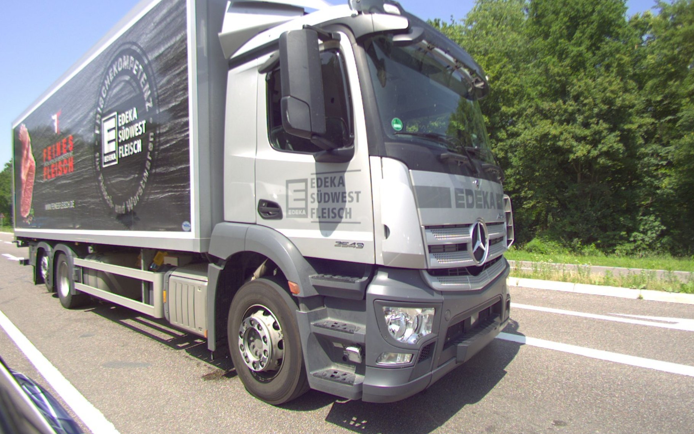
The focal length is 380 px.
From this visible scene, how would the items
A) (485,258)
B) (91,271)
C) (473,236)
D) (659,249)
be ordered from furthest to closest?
(659,249)
(91,271)
(485,258)
(473,236)

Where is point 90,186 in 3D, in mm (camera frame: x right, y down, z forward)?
(-3531, -415, 5232)

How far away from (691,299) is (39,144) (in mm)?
11630

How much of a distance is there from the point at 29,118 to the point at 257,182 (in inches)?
301

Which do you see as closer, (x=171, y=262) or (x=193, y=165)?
(x=193, y=165)

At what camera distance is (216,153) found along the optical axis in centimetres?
350

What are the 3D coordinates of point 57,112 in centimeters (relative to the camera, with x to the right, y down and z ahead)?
(-475, -167, 625)

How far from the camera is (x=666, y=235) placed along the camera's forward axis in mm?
20698

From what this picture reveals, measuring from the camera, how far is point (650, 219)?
2024 centimetres

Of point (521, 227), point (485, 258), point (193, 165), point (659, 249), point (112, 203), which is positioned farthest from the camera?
point (659, 249)

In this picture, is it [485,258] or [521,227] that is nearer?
[485,258]

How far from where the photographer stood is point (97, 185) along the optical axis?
5109 mm

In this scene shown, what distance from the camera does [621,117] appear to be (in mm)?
18371

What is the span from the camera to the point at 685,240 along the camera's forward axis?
21173mm

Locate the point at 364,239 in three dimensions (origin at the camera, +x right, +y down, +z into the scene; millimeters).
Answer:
(119, 150, 2558)

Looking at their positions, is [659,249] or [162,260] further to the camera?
[659,249]

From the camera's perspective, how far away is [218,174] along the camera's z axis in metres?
3.52

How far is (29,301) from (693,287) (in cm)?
1180

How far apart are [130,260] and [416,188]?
5.06 metres

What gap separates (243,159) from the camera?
3.23m

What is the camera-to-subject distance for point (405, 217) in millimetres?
2325

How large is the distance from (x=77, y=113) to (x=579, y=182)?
22.9 meters

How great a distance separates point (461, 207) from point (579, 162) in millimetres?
22077
